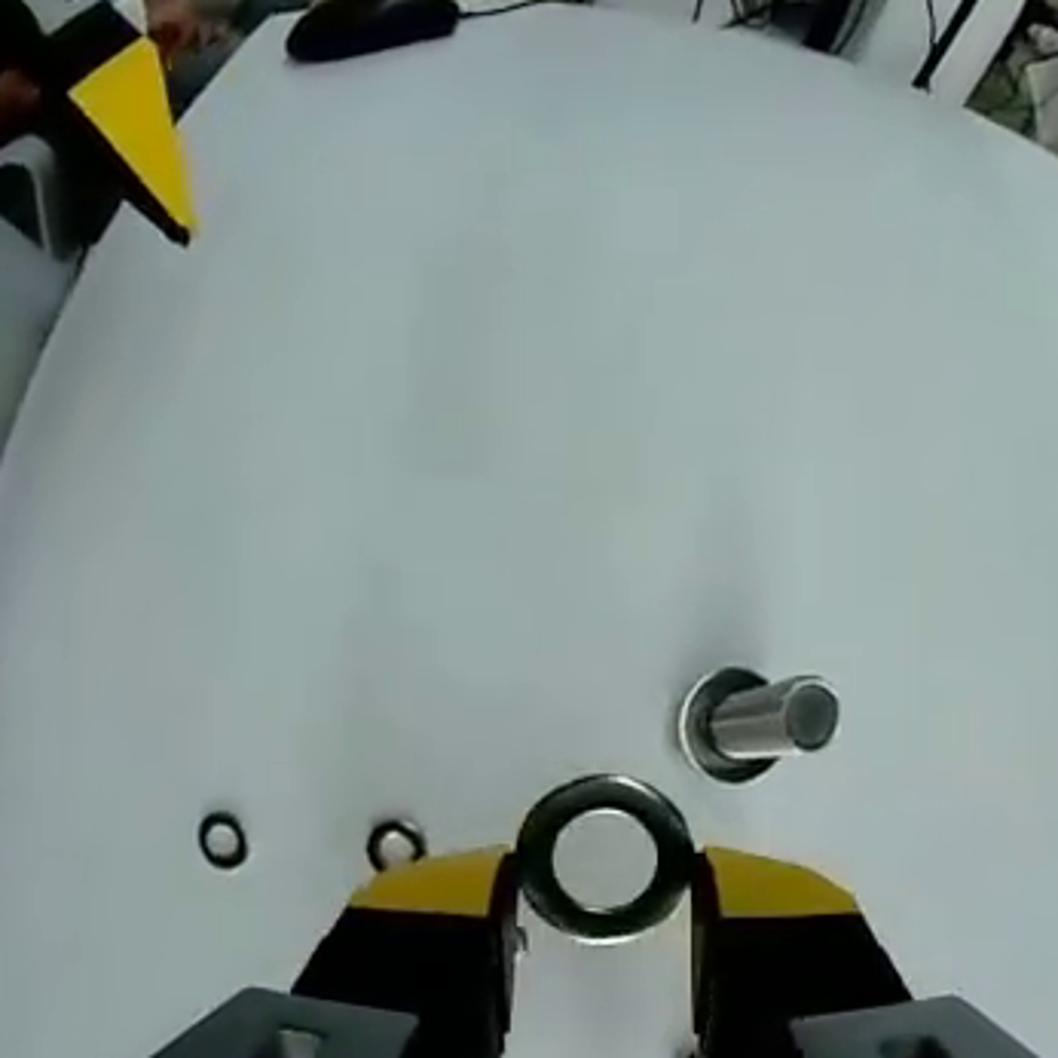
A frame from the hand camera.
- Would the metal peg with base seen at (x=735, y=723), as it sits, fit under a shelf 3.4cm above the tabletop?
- no
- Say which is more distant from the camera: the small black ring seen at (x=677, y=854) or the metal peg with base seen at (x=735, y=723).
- the metal peg with base
